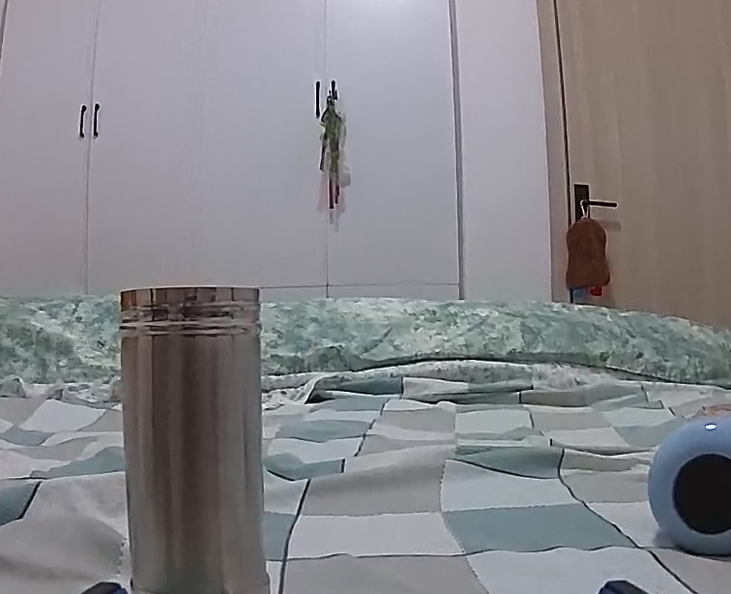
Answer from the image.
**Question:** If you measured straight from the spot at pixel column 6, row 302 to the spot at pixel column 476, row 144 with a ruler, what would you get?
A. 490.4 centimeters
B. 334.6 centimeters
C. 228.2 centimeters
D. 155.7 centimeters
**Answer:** D

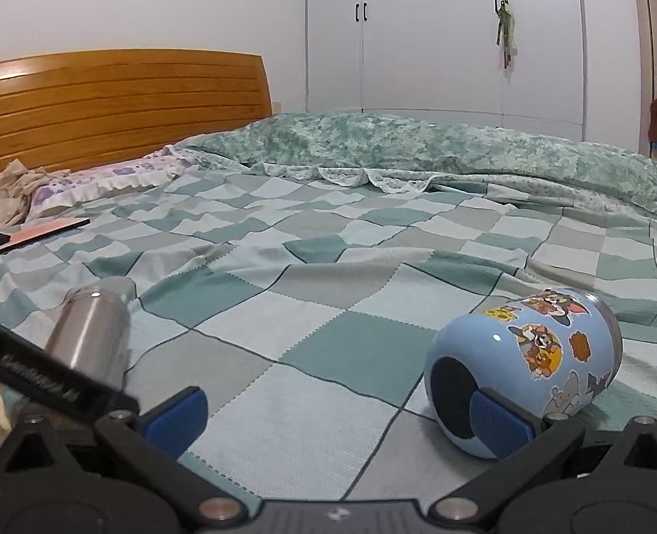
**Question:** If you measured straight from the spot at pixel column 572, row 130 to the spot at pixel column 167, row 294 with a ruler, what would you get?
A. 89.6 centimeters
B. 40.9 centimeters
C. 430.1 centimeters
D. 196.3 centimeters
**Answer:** D

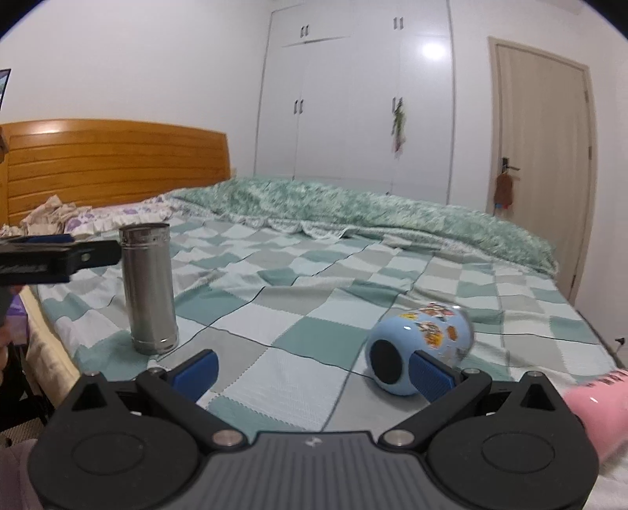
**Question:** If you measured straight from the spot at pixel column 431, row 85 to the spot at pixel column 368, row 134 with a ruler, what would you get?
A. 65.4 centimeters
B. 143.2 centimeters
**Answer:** A

